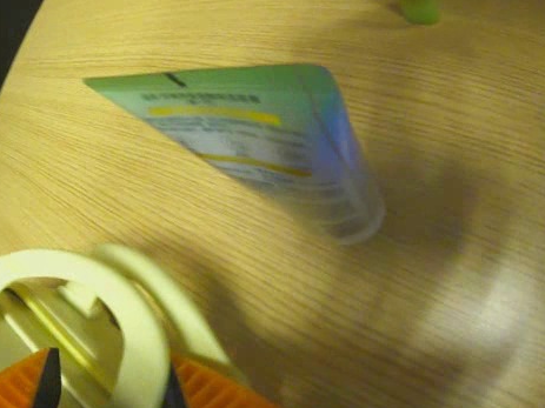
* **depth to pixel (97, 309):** 14.2 centimetres
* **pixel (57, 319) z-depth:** 13.2 centimetres
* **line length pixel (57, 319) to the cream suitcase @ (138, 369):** 5.5 centimetres
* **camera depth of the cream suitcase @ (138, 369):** 10.6 centimetres
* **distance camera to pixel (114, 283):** 12.1 centimetres
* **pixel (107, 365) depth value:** 12.5 centimetres
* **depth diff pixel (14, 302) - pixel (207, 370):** 2.1 centimetres
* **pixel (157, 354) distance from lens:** 11.0 centimetres
